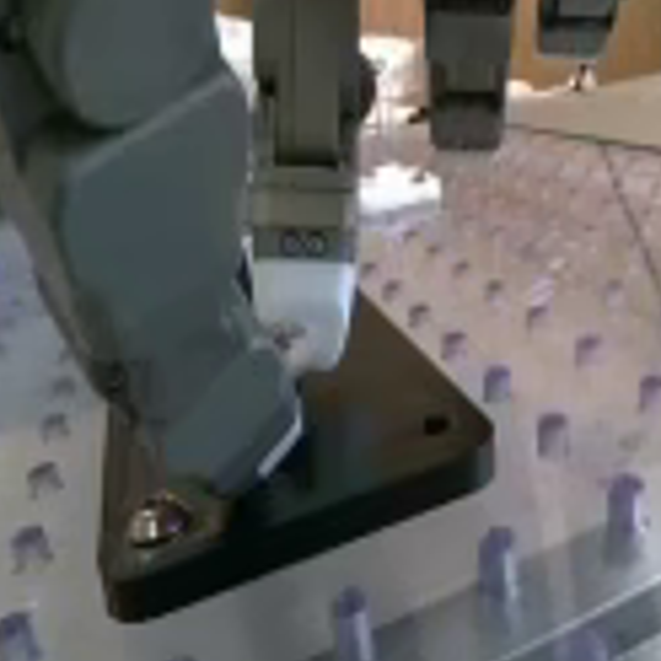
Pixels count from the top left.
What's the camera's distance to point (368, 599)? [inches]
The depth is 4.4in.
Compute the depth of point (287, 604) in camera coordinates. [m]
0.116m or so.
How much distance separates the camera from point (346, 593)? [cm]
Point (346, 593) sits about 11.4cm away.
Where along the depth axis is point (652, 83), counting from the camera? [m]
About 0.560m from the camera.
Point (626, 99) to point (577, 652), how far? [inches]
Looks like 19.2in.
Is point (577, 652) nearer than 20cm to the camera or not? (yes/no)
Yes
